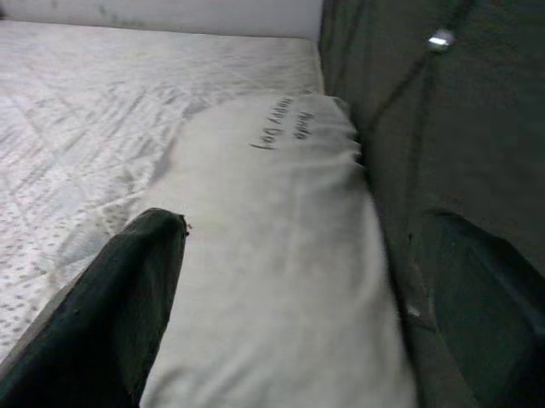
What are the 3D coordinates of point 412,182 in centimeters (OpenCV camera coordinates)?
(12.6, -1.7, 30.8)

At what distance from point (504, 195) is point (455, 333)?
5.42 inches

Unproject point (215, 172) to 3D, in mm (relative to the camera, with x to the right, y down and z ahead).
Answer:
(-67, -34, 422)

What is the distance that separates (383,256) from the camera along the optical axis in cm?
35.2

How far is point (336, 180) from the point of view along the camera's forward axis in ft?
1.378

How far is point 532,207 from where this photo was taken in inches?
6.59

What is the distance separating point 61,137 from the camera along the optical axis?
77.8 cm

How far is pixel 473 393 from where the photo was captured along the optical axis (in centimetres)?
7.6

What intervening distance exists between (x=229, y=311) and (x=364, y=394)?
0.394ft

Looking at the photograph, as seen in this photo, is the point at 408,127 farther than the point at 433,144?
Yes

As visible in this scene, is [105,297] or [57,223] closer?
[105,297]

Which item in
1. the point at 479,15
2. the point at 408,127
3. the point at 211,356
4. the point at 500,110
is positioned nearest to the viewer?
the point at 500,110

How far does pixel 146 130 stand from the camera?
31.79 inches

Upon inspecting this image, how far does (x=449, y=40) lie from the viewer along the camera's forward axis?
10.35 inches

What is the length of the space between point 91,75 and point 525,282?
1186mm

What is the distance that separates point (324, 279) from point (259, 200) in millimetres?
114

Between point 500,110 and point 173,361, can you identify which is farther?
point 173,361

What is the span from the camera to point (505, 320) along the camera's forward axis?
65mm

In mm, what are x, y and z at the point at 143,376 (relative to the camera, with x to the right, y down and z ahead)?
(-28, 38, 76)

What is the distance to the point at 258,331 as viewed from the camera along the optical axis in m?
0.278

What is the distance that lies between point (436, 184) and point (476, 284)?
0.211m

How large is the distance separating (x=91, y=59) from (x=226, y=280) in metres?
1.110

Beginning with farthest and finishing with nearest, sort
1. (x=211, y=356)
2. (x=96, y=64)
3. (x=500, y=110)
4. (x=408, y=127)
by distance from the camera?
(x=96, y=64), (x=408, y=127), (x=211, y=356), (x=500, y=110)
